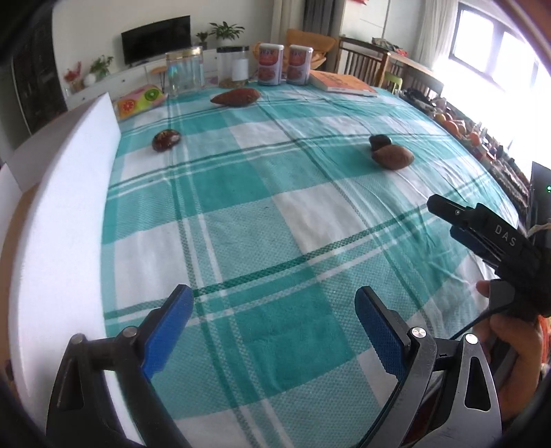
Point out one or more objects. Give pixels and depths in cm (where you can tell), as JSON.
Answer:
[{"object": "white foam board", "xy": [65, 207]}, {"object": "jars", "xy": [184, 71], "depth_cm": 36.6}, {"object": "counter", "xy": [276, 214], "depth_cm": 21.3}]

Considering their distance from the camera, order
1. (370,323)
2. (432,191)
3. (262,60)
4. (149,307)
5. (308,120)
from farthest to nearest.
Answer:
1. (262,60)
2. (308,120)
3. (432,191)
4. (149,307)
5. (370,323)

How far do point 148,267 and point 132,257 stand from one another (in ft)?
0.076

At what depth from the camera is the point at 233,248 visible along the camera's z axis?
18.8 cm

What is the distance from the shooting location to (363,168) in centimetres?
27.7

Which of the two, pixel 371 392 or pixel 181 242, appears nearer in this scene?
pixel 371 392

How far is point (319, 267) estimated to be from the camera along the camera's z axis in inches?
7.12

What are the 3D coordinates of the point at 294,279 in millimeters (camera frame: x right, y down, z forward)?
(18, 43, 174)

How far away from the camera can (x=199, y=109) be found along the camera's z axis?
365 mm

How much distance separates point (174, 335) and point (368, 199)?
240 mm

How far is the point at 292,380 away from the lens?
12.5cm

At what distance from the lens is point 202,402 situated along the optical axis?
10.9 centimetres

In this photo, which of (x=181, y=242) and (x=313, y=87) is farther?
(x=313, y=87)

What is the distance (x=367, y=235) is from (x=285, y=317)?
0.388ft

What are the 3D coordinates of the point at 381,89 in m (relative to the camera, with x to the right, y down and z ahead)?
(0.438, -0.560, 0.641)

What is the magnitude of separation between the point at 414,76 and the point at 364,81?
1.354 m

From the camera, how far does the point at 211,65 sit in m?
1.959

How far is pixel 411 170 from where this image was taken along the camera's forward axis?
295 mm
